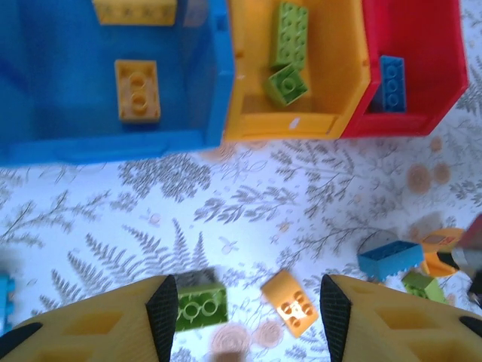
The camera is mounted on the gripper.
The gripper needs to line up with the blue plastic bin @ 59,116; what side-to-side move does that take, in inches? Tell me briefly.
Answer: 6.1 in left.
Please check if the fingers are aligned to the lime green brick @ 285,86 within 1 in.
Answer: no
how far sideways is the red plastic bin @ 420,32 from the tool tip
Answer in inches. Tell me briefly.
Answer: About 7.5 in right.
Estimate depth: the blue plastic bin @ 59,116. Answer in inches. Tell me briefly.
Answer: Depth: 9.4 in.
What is the depth gap between the gripper fingertips and the yellow plastic bin @ 335,75, along the approach direction only, in inches? Tell me briefly.
Answer: Around 8.8 in forward.
Would the gripper have to move left or right to meet the yellow plastic bin @ 335,75? Tell me briefly.
Answer: Right, I think.
How far must the jaws travel forward to reach the level of the red plastic bin @ 420,32, in inches? Tell me briefly.
Answer: 11.4 in.
